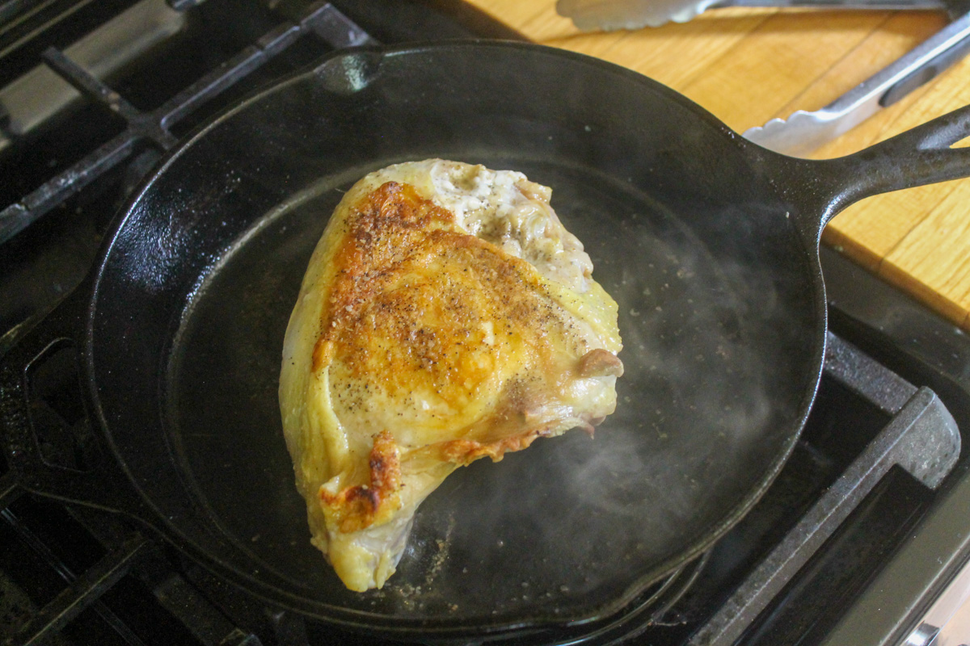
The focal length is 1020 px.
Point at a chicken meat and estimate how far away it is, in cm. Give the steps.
Pixel: (433, 349)
Edges: (317, 547), (533, 183)
Span in the image = sqrt((533 - 317)^2 + (547 - 183)^2) = 423 px
Physical span: about 17.0 cm
Distance from the camera = focal length * physical span / span in the image = 1020 * 17.0 / 423 = 41.0 cm
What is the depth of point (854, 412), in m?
0.459
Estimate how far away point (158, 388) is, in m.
0.473
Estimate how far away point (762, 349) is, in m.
0.459
